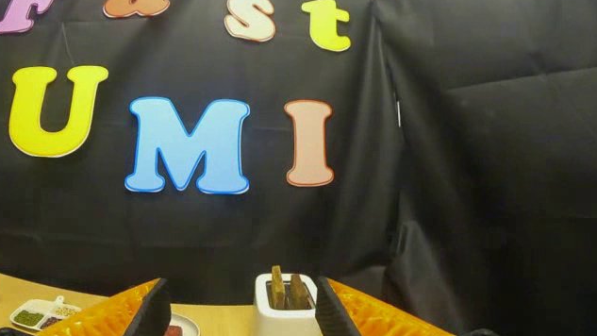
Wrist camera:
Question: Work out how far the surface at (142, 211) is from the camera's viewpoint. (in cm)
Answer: It's 79.6 cm away.

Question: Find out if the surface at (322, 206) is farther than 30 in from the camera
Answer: yes

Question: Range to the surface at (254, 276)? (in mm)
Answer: I'd say 924 mm.

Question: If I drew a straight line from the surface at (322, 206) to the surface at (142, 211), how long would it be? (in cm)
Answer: Looks like 59.0 cm.

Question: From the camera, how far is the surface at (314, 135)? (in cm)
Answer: 103.2 cm from the camera.

